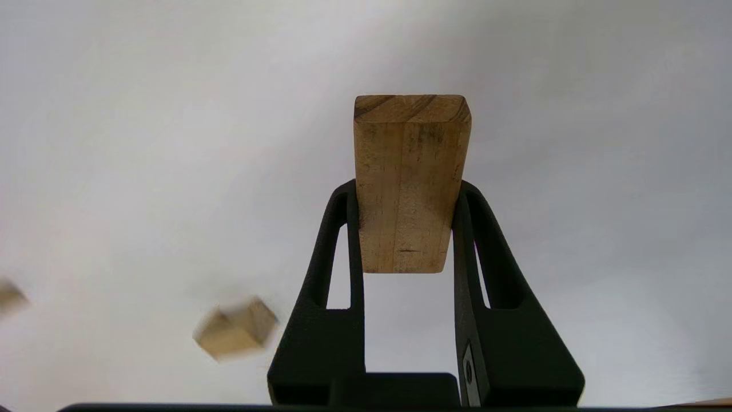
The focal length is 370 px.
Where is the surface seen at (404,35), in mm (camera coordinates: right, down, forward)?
(40, -102, 200)

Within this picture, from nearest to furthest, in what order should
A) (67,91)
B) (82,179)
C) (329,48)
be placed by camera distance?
(329,48) < (67,91) < (82,179)

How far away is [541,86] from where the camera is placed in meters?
0.204

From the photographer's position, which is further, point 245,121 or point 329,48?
point 245,121

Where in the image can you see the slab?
(408,183)

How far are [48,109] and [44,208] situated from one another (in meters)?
0.091

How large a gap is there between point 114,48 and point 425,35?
0.188 meters

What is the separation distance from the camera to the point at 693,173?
23.0 cm

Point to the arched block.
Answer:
[234, 337]

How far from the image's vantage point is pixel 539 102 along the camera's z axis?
209 millimetres

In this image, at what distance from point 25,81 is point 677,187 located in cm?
44.5

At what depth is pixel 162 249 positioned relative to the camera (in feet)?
0.997

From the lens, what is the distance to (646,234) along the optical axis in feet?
0.840

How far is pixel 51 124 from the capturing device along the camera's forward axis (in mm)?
250

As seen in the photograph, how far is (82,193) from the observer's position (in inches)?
11.02

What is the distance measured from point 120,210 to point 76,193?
0.122ft

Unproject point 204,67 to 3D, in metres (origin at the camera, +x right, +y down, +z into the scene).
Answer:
(-0.079, -0.093, 0.223)

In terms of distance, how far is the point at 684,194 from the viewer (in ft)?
0.779

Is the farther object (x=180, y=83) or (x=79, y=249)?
(x=79, y=249)
